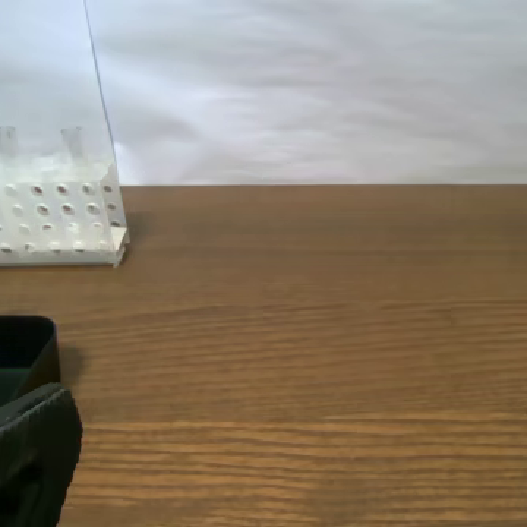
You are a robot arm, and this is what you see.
The lateral shift required before the jaws line up with the translucent white rack at pixel 6,210 is 29.1 centimeters to the left.
Seen from the camera, the translucent white rack at pixel 6,210 lies at a depth of 42.3 centimeters.
